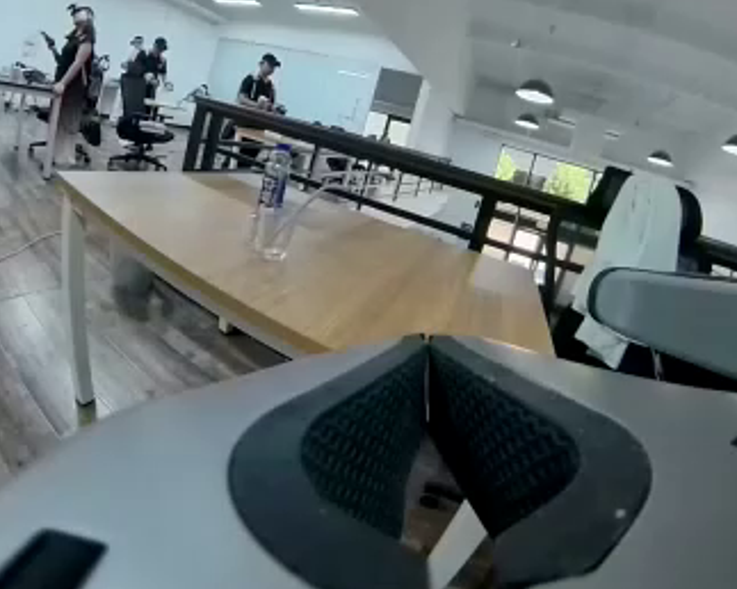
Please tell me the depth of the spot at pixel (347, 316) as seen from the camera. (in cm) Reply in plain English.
Along the camera's viewing axis, the spot at pixel (347, 316) is 59.3 centimeters out.
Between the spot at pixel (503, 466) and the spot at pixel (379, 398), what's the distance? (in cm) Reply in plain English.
Going straight from the spot at pixel (503, 466) to the spot at pixel (379, 398) covers 3.5 centimeters.
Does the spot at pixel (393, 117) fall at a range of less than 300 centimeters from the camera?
No
